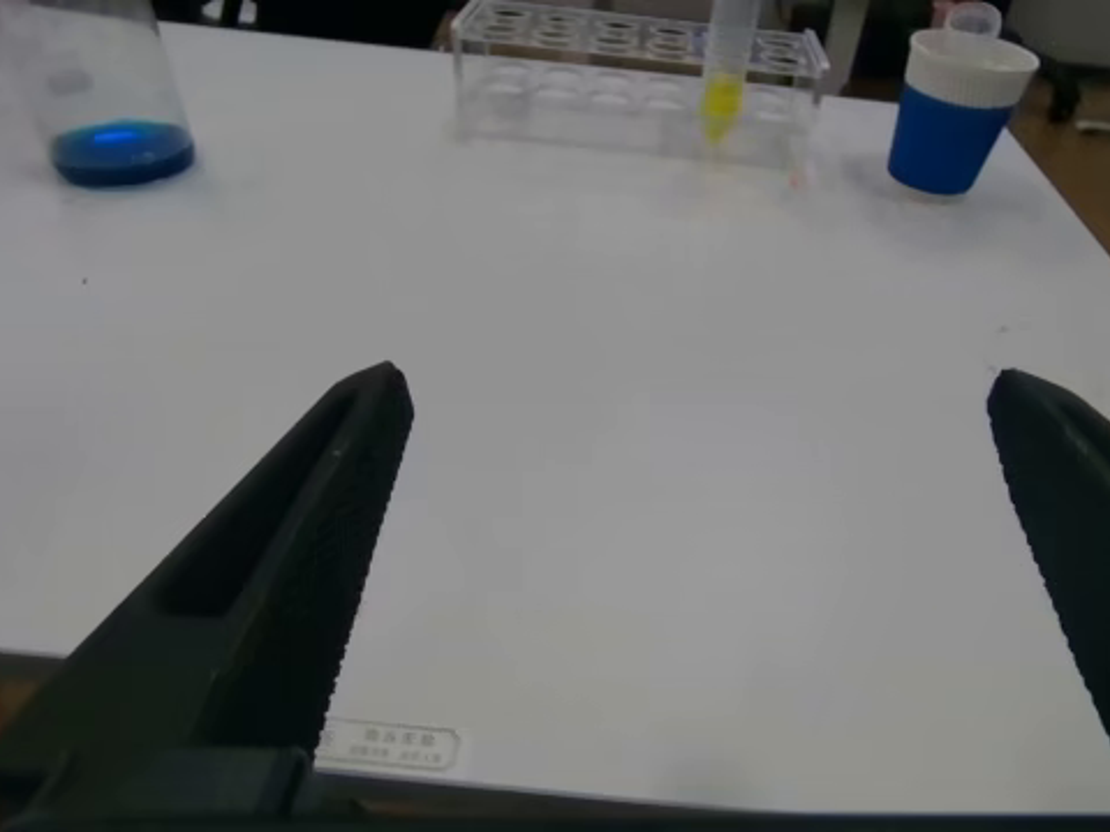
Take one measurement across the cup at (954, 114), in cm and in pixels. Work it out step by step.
Real span: about 6.3 cm
Endpoints: (901, 104), (1003, 124)
Apparent span = sqrt((1003 - 901)^2 + (124 - 104)^2) = 104 px
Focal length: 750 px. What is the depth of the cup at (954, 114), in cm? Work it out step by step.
Depth = focal length * real span / apparent span = 750 * 6.3 / 104 = 45.4 cm
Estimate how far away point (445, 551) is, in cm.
26.6
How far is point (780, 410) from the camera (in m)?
0.338
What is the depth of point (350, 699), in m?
0.225
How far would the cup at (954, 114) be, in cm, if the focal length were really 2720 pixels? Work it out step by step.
Depth = focal length * real span / apparent span = 2720 * 6.3 / 104 = 164.8 cm
